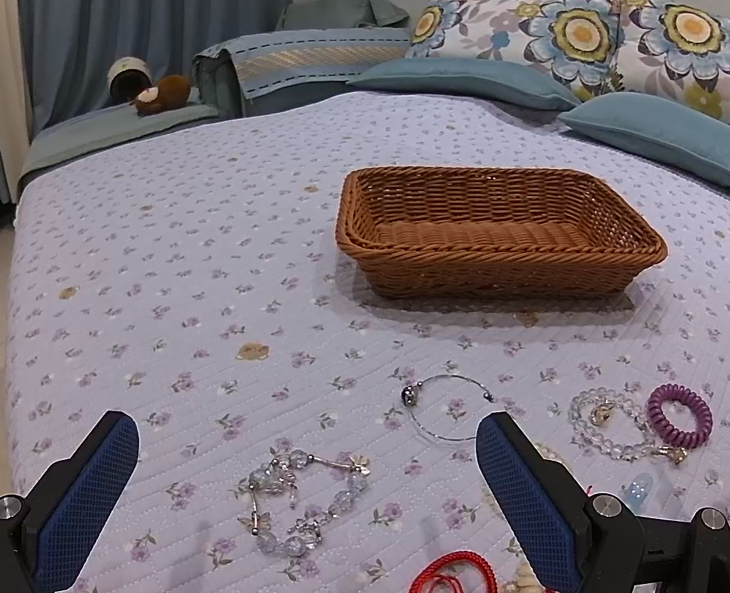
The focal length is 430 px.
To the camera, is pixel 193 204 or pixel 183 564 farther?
pixel 193 204

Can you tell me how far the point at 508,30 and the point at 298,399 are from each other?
1.191m

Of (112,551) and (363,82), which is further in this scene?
(363,82)

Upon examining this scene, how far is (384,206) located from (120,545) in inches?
15.73

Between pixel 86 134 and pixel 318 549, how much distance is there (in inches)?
59.92

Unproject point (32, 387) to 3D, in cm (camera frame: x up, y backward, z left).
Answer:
(-6.9, -24.0, 24.1)

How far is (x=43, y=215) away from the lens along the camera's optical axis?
0.528 metres

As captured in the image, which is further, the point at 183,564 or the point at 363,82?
the point at 363,82

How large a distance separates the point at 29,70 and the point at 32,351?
2.073 meters

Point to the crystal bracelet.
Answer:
(304, 495)

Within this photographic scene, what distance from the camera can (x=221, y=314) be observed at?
1.060 ft

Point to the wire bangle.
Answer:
[447, 406]

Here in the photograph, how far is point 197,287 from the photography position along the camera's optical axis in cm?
35.4

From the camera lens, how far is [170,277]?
1.206 feet

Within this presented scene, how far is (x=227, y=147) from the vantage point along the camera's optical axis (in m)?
0.775

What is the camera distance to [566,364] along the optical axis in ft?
0.935

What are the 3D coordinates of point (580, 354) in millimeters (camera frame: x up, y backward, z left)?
(-43, -293, -165)

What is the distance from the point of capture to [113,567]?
0.484ft

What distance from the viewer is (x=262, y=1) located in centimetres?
199.6
